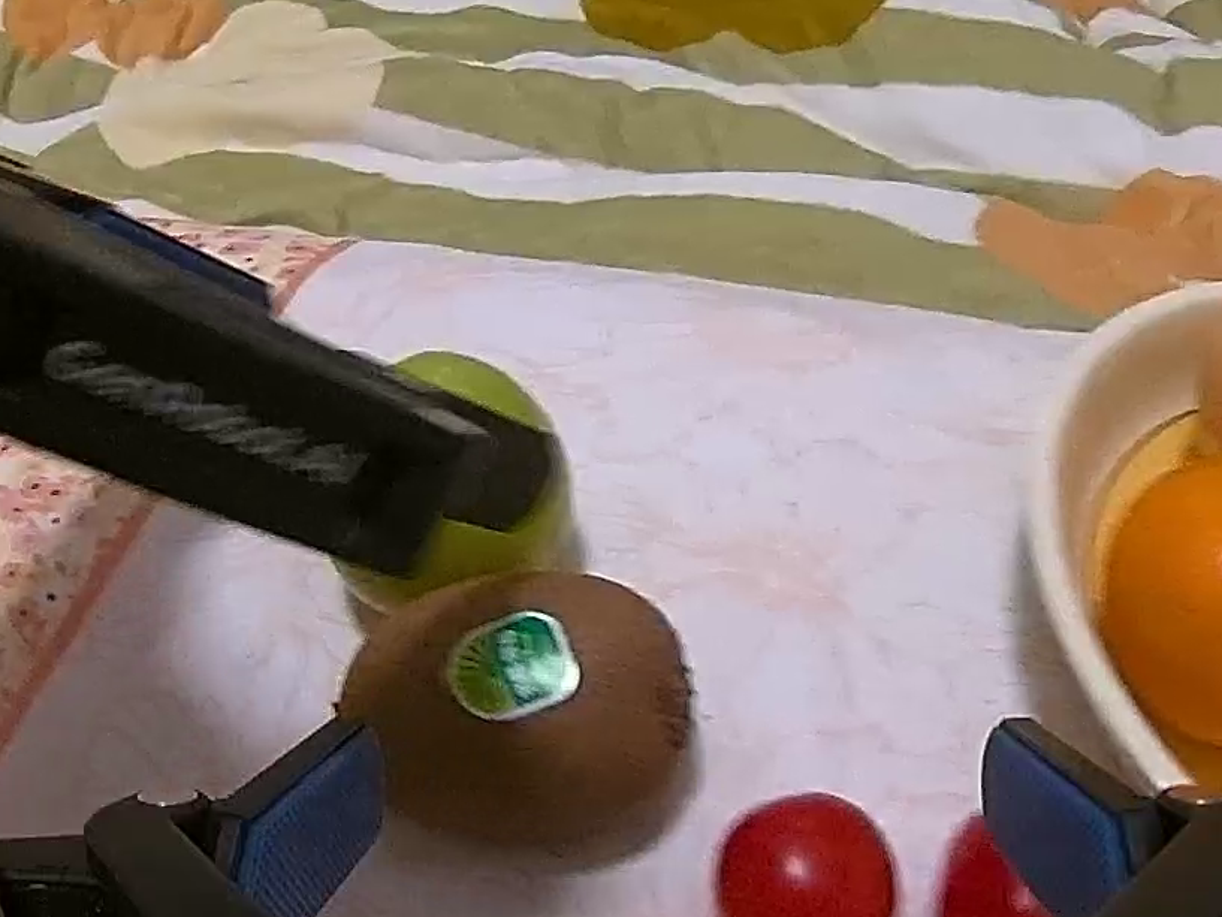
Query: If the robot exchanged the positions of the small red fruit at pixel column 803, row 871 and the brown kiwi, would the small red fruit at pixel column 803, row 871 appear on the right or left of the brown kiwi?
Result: left
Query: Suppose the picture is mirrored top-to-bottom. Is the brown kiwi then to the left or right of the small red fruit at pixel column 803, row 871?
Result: left
